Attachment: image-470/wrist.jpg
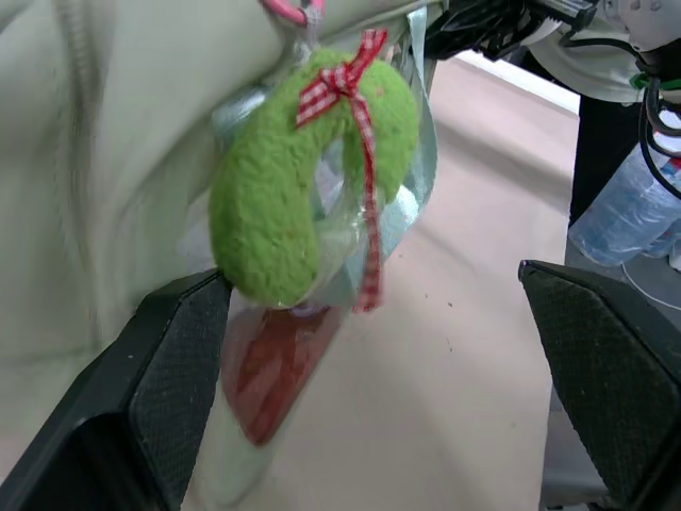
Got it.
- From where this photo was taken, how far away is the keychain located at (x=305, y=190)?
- 3.8 inches
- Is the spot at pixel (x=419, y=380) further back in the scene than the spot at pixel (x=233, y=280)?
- Yep
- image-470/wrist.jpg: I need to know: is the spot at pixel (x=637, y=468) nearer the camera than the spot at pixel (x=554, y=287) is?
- Yep
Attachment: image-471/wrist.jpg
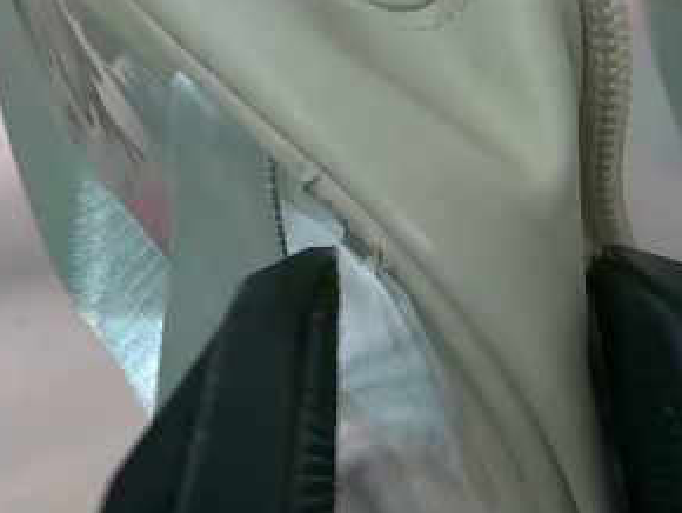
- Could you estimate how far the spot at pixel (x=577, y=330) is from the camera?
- 3.2 inches
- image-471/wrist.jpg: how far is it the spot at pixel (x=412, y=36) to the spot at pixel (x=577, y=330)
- 1.4 inches
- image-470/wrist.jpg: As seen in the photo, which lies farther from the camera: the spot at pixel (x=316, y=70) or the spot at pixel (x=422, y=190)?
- The spot at pixel (x=422, y=190)
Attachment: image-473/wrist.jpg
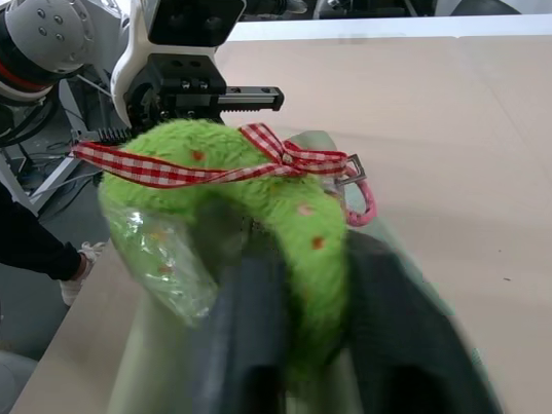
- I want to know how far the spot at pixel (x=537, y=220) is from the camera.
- 12.4 inches
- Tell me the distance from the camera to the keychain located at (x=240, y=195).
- 3.6 inches
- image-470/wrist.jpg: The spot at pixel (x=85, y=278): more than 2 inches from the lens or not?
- Yep
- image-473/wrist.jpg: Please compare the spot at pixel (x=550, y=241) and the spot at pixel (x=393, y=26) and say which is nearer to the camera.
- The spot at pixel (x=550, y=241)
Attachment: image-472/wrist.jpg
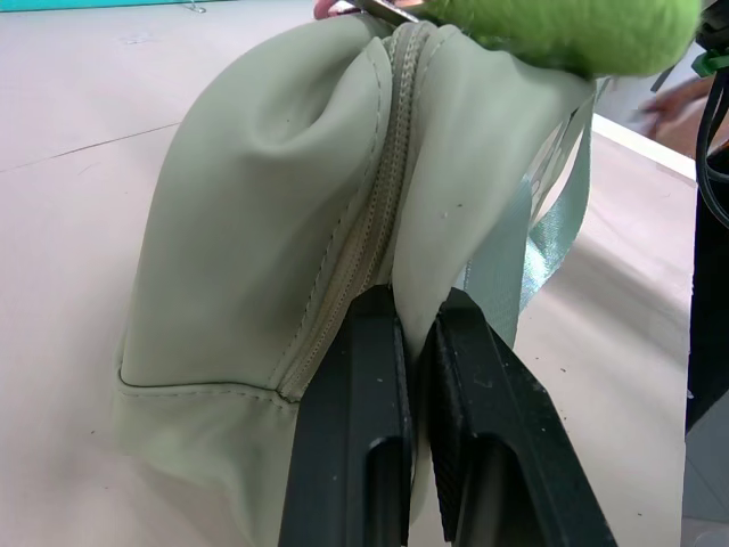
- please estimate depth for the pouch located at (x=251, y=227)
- 3.5 inches
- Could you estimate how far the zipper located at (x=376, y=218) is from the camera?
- 3.6 inches
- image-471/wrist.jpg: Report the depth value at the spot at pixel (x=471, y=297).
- 3.0 inches
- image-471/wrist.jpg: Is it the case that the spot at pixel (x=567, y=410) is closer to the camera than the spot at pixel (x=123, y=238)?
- Yep
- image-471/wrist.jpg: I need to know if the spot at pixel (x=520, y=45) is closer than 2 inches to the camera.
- Nope
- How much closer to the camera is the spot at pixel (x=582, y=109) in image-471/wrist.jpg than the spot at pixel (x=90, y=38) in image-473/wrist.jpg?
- 6.7 inches
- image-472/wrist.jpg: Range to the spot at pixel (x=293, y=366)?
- 4.1 inches
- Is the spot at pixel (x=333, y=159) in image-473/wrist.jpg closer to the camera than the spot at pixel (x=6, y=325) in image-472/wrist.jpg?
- Yep
